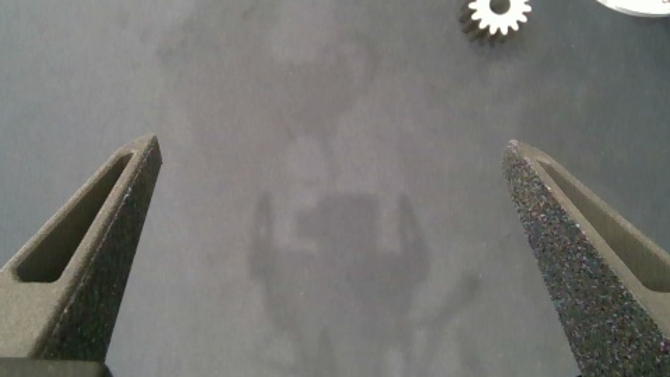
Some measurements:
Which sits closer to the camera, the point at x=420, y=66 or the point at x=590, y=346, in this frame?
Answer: the point at x=590, y=346
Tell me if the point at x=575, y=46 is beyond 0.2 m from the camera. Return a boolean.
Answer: true
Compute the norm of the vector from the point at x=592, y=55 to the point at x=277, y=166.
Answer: ~0.249 m
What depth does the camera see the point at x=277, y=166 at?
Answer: ~0.347 m
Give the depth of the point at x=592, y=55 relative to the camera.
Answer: ~0.350 m
